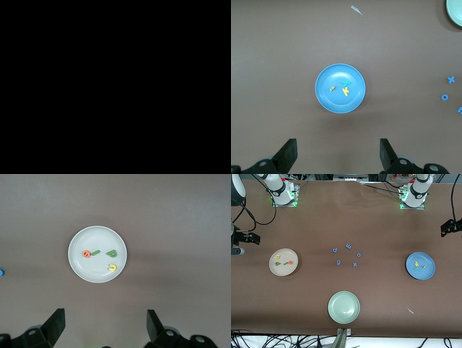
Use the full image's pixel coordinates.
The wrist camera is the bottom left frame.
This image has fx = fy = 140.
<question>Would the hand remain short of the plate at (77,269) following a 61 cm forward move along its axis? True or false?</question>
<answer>False.</answer>
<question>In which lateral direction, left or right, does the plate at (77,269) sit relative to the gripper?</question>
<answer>Left.</answer>
